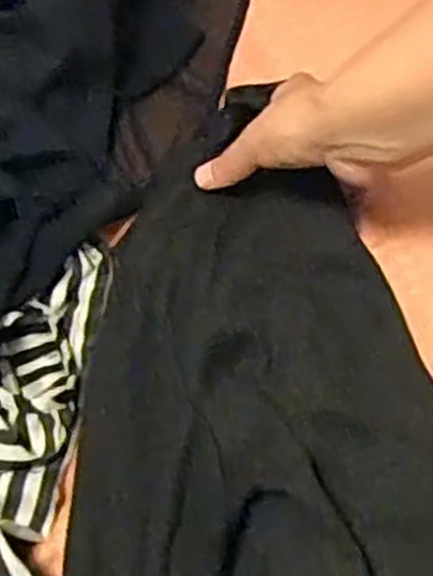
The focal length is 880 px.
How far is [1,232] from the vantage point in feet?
1.87

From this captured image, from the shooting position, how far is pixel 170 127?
0.62 meters

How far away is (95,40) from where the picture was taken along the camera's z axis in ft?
2.01

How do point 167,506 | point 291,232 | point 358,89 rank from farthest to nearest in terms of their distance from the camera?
point 291,232 > point 167,506 > point 358,89

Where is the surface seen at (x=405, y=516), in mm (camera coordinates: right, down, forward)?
(98, 116, 477)

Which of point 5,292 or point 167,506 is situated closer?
point 167,506

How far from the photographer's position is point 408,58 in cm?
41.3

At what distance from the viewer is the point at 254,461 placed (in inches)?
19.11

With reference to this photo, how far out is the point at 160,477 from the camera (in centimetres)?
49.5

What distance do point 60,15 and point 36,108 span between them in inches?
2.81

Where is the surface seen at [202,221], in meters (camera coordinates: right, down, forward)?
(-0.009, -0.042, 0.550)

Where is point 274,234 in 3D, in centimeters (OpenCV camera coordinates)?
(3.6, -3.4, 54.7)

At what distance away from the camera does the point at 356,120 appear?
443 mm

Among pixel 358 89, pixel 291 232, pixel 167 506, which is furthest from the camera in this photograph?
pixel 291 232

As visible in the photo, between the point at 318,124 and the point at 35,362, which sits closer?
the point at 318,124

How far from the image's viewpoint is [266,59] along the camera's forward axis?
636 mm

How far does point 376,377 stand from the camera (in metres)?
0.51

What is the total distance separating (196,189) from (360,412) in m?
0.17

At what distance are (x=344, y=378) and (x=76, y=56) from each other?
290 mm

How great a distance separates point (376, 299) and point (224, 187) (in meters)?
0.12

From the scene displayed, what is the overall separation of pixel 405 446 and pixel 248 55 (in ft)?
1.01

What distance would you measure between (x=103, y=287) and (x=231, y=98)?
0.507 ft
